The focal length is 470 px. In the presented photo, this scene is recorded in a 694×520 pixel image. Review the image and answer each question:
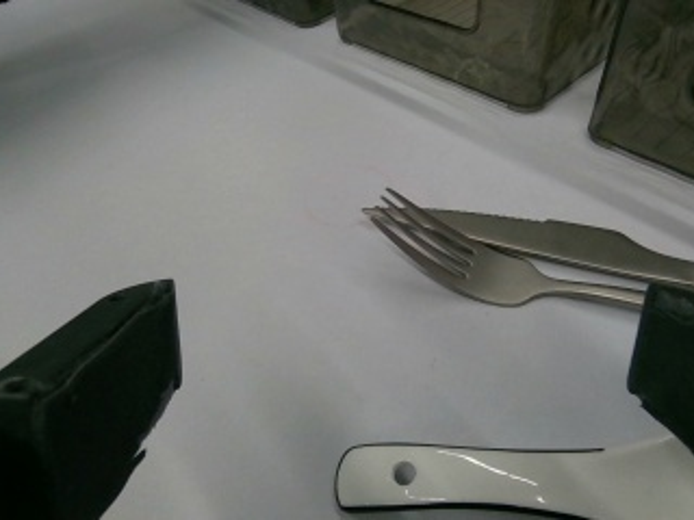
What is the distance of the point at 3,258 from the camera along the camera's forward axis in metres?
0.215

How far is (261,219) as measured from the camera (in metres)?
0.205

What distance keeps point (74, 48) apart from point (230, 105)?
0.185m

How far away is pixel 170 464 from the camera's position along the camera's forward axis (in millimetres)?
140

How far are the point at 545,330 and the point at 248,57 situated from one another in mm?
257

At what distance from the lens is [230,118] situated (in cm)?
26.4

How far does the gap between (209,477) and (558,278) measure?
129mm

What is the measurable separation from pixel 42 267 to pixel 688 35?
265mm

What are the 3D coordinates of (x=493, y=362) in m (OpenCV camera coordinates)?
(0.045, 0.032, 0.146)

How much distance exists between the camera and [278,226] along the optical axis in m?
0.201

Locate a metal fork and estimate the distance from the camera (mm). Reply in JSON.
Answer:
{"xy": [460, 254], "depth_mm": 174}

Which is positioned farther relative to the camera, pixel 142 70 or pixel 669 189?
pixel 142 70

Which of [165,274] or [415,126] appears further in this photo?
[415,126]

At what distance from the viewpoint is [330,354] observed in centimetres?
15.6

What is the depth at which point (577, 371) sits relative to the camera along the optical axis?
139 millimetres

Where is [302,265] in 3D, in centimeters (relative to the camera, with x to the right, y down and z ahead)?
(-1.7, 0.2, 18.4)

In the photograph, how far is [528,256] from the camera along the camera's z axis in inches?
6.70

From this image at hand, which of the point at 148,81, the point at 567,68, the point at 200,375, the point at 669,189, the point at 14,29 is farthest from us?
the point at 14,29

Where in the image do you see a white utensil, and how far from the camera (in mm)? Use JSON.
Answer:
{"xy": [504, 484], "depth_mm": 122}
